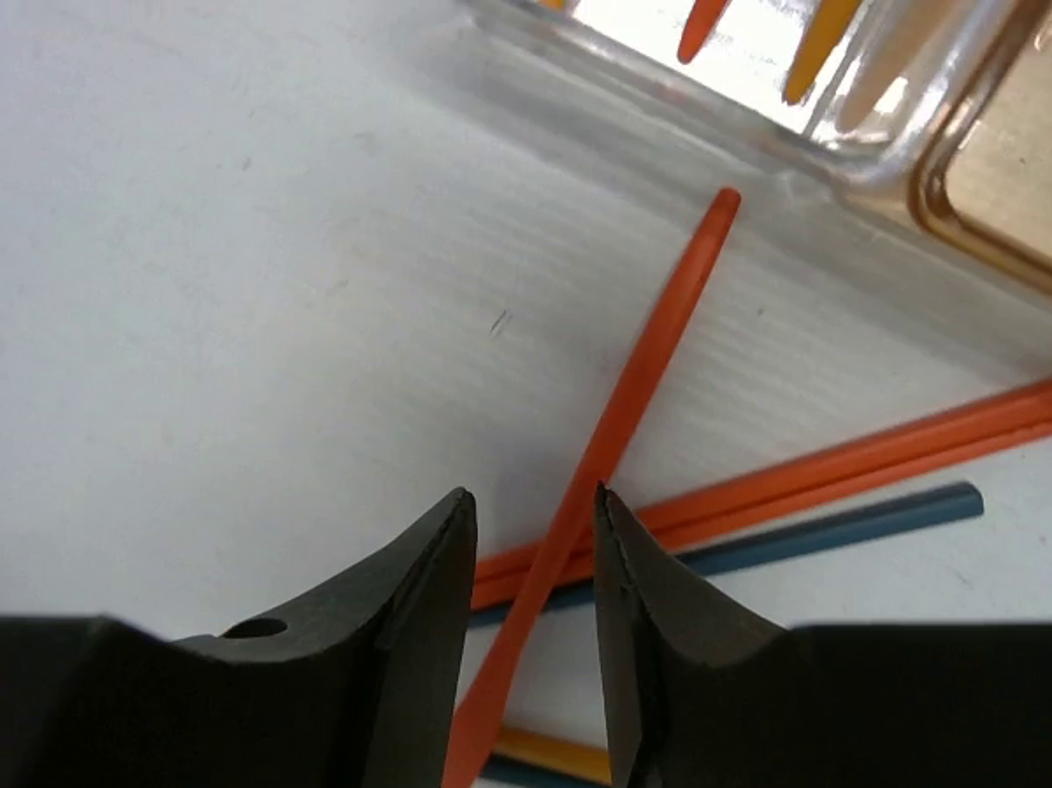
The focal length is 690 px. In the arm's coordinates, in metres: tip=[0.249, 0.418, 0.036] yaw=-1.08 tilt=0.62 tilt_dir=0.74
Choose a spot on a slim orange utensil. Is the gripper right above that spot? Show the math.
Slim orange utensil: pixel (478, 720)
Spot straight below the gripper: (552, 475)
Gap right in the image ≈ -0.021 m
Gap up in the image ≈ -0.076 m
Image right, in the arm's axes = (cos(yaw), sin(yaw)) = (cos(-1.08), sin(-1.08)) = (0.471, -0.882)
Image up, in the arm's axes = (-sin(yaw), cos(yaw)) = (0.882, 0.471)
Move = gap right * image right + gap up * image up = -0.021 * (0.471, -0.882) + (-0.076) * (0.882, 0.471) = (-0.077, -0.017) m
Goal = tip + move = (0.249, 0.418) + (-0.077, -0.017) = (0.172, 0.401) m
Length of the move = sqrt((-0.077)^2 + (-0.017)^2) = 0.079 m
Lined up (within 0.02 m)? 0.079 >= 0.02, so no
